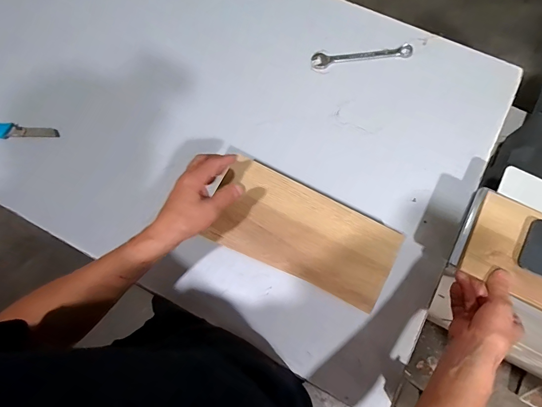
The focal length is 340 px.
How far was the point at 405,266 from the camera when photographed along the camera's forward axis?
0.59 m

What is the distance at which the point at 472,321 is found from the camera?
1.450 ft

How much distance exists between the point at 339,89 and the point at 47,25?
2.759 ft

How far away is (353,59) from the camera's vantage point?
0.69 meters

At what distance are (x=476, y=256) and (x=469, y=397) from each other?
0.623 ft

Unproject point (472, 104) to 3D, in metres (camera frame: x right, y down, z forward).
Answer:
(0.383, -0.188, 0.649)

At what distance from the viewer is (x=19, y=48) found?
0.88 meters

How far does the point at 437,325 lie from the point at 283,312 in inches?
9.97

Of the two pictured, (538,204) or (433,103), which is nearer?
(538,204)

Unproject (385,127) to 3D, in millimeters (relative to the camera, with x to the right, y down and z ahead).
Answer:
(222, -147, 665)

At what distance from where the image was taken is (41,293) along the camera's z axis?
0.43 metres

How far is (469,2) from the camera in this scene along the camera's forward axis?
178.5cm

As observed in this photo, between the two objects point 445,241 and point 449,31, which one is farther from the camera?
point 449,31

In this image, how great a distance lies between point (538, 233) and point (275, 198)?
0.38m

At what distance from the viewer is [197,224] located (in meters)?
0.44

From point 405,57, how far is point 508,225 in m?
0.38

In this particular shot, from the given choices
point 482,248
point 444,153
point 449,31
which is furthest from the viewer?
point 449,31

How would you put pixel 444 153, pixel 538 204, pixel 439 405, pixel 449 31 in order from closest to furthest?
1. pixel 439 405
2. pixel 538 204
3. pixel 444 153
4. pixel 449 31

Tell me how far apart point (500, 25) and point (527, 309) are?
1.60 m

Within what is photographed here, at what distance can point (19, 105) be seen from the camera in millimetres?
1021

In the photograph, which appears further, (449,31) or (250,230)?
(449,31)

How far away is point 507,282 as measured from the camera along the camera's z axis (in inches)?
18.31

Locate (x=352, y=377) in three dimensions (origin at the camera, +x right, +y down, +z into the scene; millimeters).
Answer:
(132, 281, 554)
